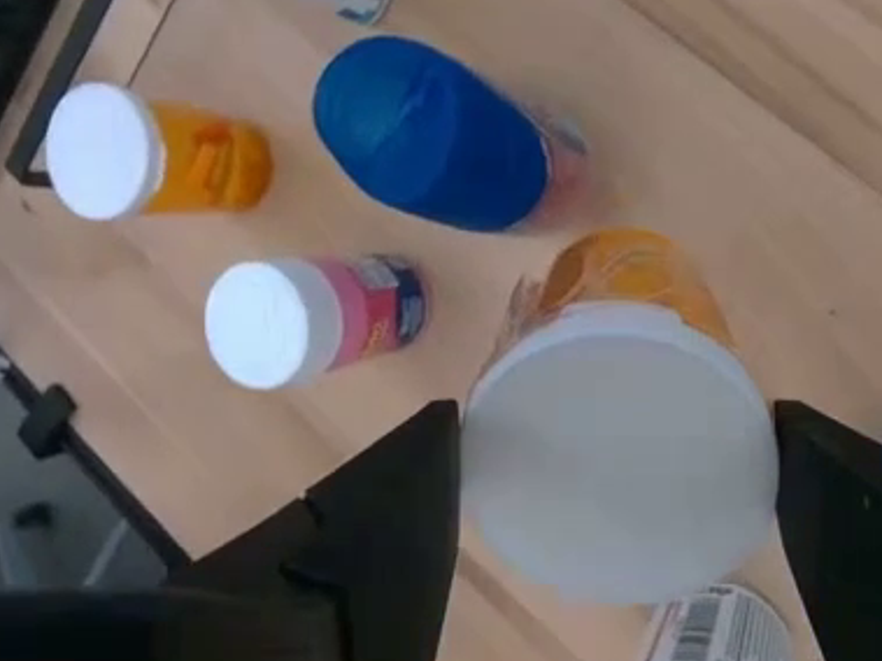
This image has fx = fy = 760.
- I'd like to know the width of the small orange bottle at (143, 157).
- 3.6 cm
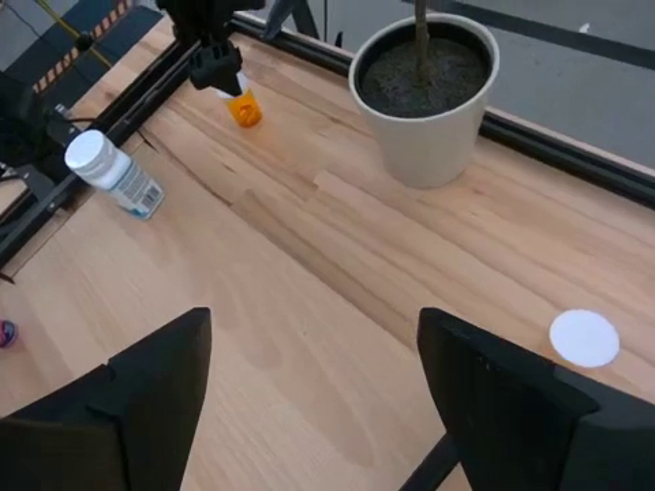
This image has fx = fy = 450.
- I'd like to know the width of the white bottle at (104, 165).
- 3.6 cm
